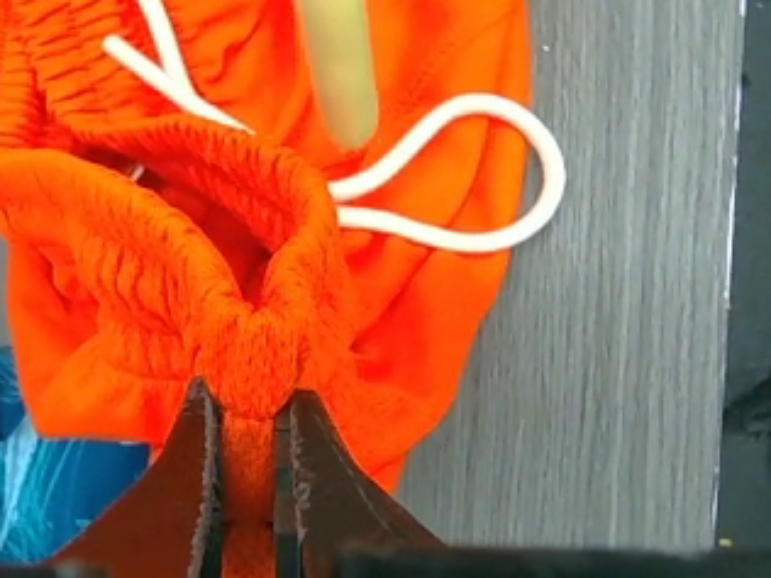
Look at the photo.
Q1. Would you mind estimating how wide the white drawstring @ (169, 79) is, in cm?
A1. 4.3

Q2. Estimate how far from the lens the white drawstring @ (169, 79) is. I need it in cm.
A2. 26.4

